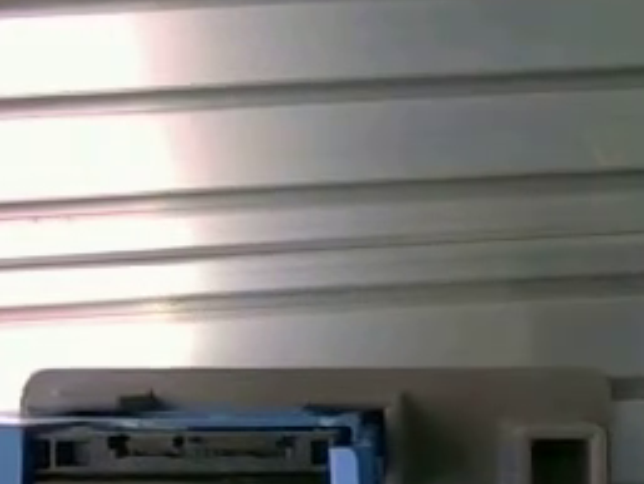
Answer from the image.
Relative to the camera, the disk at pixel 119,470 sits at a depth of 220 mm.
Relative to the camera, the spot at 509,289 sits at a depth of 371 mm.
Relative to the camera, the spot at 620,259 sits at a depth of 368 mm.
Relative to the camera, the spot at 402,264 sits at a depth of 376 mm.
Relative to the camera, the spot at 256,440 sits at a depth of 220 mm.
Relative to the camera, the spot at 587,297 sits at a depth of 367 mm.
